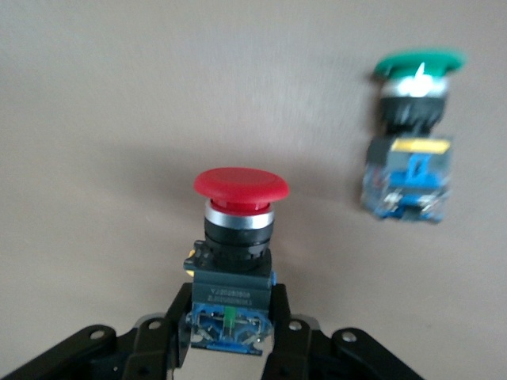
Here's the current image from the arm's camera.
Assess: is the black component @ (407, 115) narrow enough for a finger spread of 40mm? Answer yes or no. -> Yes
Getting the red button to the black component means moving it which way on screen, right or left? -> Right
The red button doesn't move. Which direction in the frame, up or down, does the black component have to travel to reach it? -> Down
